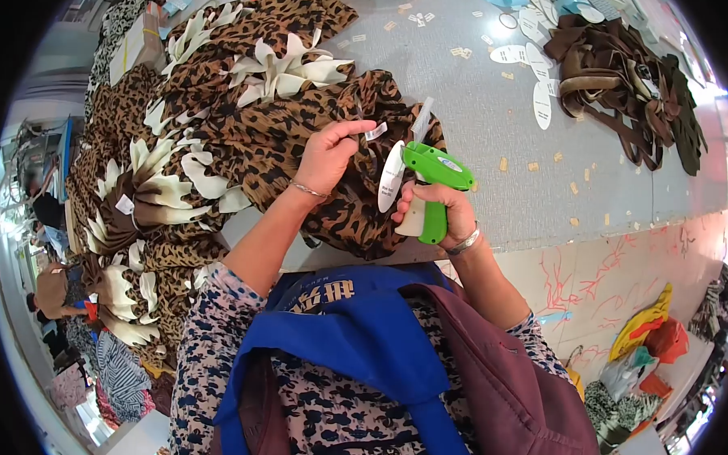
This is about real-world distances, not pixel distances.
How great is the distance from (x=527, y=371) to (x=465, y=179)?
0.243 m

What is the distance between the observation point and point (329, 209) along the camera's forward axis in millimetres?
360

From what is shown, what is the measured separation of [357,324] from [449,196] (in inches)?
7.24

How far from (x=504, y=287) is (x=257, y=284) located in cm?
33.5

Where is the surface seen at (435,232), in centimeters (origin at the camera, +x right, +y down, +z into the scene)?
(9.2, 0.6, 31.6)

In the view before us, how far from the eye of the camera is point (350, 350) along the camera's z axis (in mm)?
181

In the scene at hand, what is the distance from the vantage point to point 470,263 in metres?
0.325

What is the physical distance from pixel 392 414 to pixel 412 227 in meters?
0.227

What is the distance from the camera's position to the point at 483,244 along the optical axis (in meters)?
0.318

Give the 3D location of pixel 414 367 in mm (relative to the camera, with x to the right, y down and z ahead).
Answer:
(38, 107, 166)

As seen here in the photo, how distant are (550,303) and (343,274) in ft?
4.560

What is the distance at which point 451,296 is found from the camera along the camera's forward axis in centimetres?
21.7

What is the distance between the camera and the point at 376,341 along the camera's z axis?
198 millimetres

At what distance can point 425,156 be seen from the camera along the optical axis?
30.6 cm

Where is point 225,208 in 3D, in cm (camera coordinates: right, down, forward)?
(-25.8, -3.8, 41.6)

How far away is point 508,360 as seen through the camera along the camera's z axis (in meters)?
0.152

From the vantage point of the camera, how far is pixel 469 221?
1.024 ft

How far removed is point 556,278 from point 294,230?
1.437 metres
